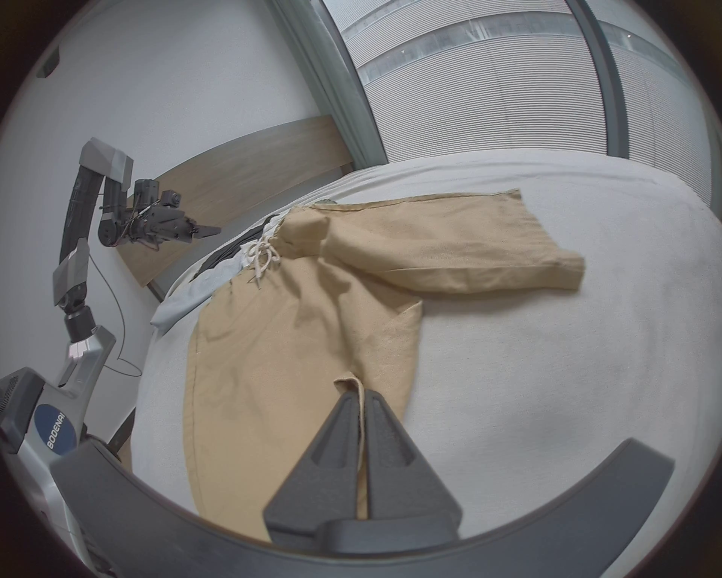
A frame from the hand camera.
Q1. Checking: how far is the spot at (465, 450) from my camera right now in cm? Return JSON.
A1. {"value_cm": 6.4}

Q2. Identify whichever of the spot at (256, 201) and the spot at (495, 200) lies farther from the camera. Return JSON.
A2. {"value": "spot at (256, 201)"}

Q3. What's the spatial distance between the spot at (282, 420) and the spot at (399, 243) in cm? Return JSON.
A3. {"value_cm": 16.2}

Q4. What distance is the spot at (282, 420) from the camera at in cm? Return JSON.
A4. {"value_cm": 11.0}

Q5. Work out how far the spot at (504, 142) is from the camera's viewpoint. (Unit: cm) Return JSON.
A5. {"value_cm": 66.5}

